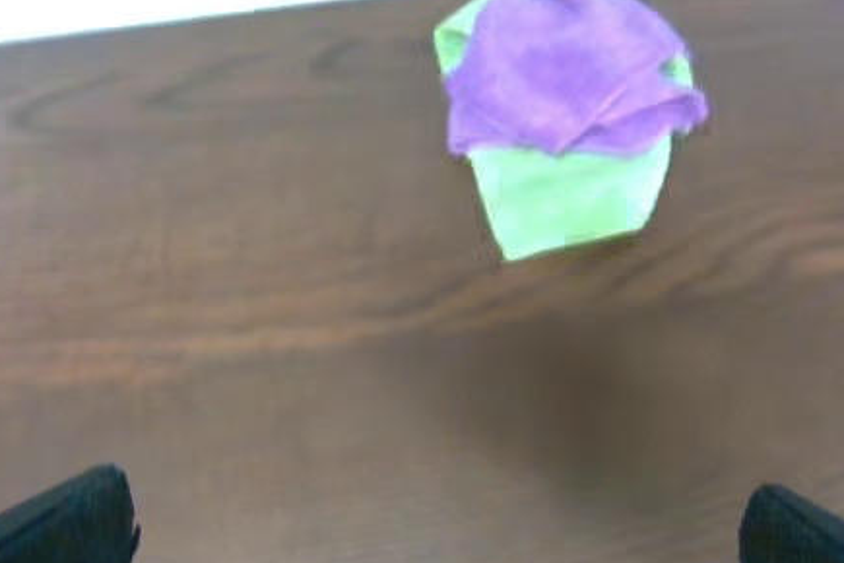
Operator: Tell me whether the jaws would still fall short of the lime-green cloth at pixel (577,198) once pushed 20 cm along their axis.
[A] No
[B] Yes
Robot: B
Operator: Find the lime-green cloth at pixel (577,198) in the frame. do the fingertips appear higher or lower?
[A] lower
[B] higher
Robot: A
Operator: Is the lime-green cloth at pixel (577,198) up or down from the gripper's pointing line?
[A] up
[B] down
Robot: B
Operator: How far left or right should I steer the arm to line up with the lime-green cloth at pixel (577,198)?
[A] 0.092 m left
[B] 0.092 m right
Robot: B
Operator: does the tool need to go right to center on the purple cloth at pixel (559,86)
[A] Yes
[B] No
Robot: A
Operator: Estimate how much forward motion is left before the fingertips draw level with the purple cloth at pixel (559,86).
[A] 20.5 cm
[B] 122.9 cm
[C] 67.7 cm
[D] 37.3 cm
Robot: D
